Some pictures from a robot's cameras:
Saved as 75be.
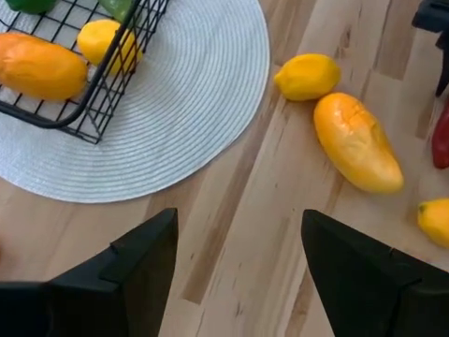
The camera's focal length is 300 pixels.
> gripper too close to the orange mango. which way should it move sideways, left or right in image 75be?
Right.
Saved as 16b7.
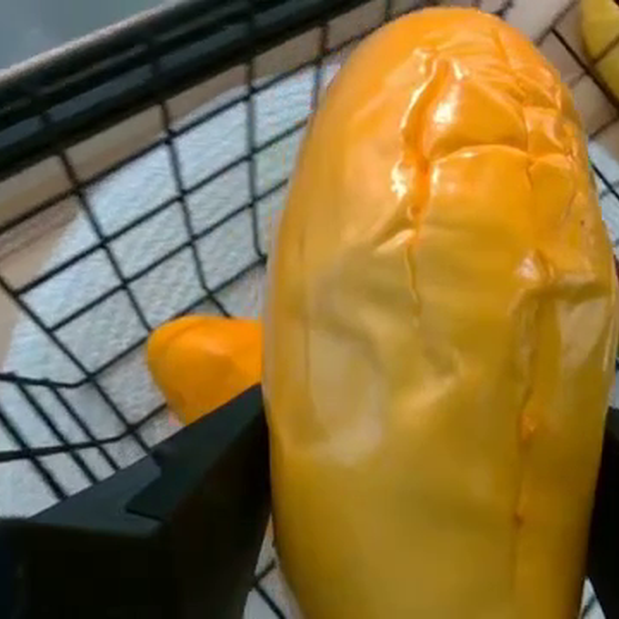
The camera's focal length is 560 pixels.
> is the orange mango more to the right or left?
Right.
